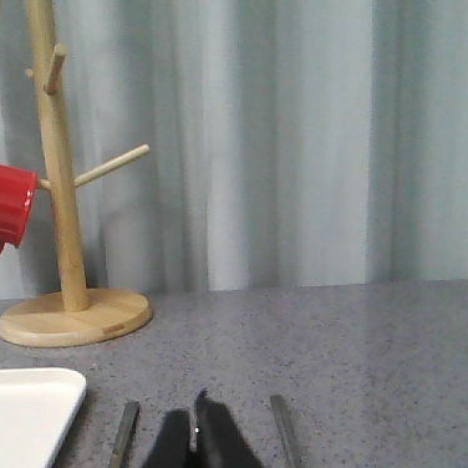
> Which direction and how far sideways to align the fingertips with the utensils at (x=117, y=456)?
45 mm to the left.
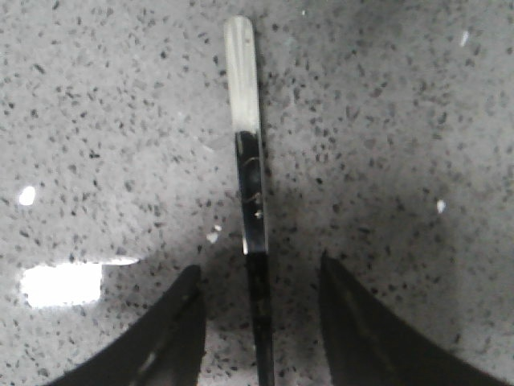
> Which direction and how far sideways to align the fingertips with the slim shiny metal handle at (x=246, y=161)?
5 mm to the left.
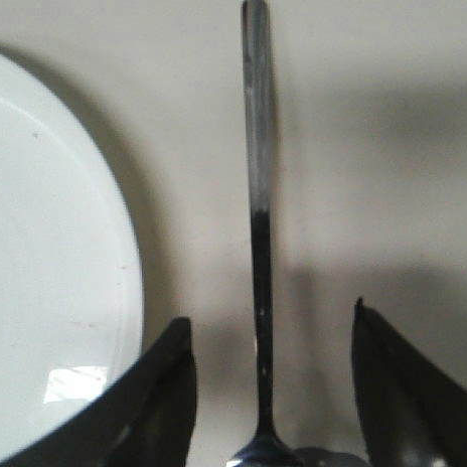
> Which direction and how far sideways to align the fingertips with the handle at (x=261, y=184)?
5 mm to the left.
